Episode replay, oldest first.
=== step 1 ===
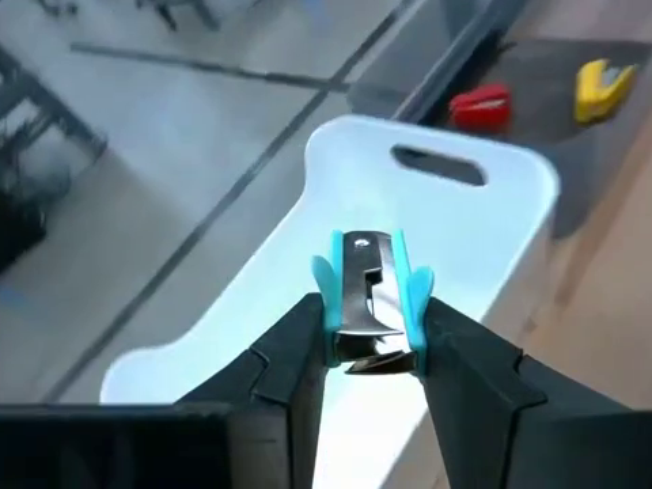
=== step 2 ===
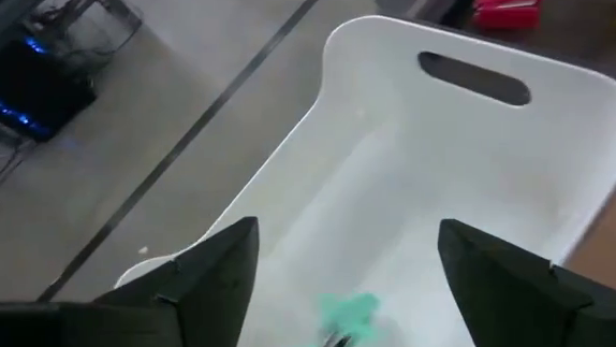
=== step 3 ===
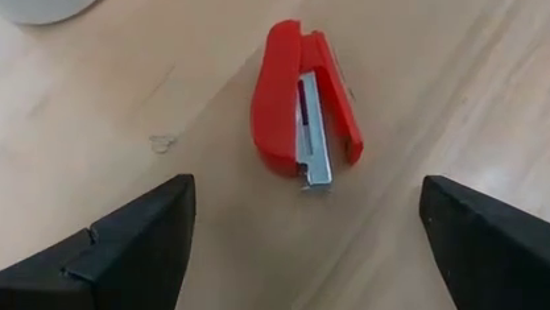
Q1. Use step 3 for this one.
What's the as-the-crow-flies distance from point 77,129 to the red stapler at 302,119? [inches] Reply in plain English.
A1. Roughly 2.5 in in a straight line.

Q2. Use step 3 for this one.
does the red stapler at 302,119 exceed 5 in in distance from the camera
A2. no

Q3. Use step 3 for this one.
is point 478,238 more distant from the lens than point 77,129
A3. no

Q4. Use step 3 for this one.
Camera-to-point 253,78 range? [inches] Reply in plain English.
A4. The depth is 4.5 in.

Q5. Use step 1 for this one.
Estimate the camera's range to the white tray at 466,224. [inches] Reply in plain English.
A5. The camera is 9.4 in from the white tray at 466,224.

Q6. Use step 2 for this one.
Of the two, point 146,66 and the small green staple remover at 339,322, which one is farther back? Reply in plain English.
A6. Point 146,66 is the farther one.

